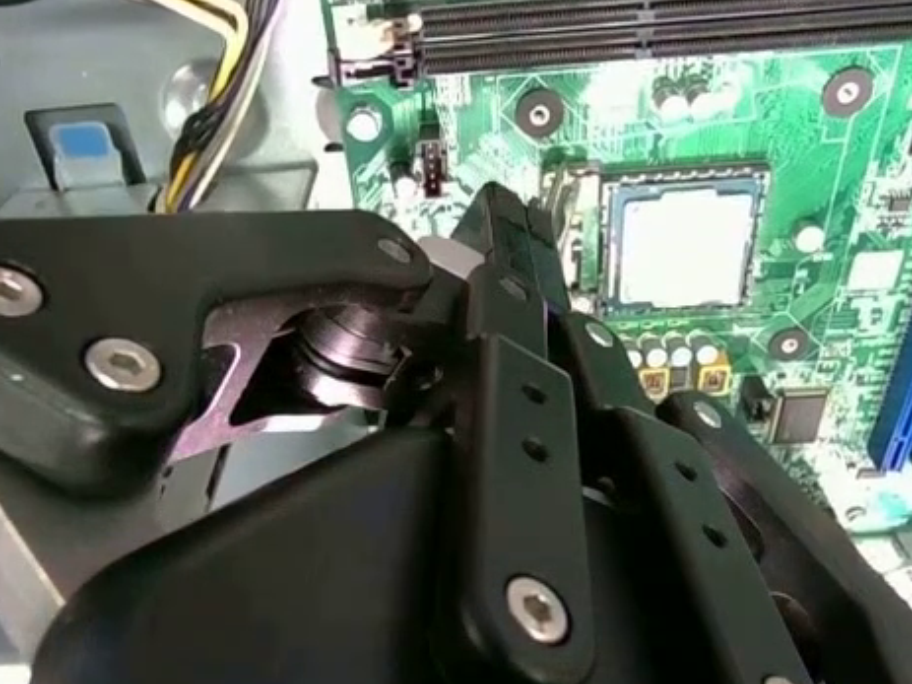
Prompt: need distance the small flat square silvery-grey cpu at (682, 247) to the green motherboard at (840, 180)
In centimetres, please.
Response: Looks like 4.4 centimetres.

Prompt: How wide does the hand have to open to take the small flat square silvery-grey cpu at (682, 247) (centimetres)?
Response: Looks like 3.7 centimetres.

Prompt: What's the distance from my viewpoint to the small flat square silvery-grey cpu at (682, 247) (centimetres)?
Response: The camera is 21.0 centimetres from the small flat square silvery-grey cpu at (682, 247).

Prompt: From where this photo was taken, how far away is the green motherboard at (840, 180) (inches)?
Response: Its depth is about 8.0 inches.

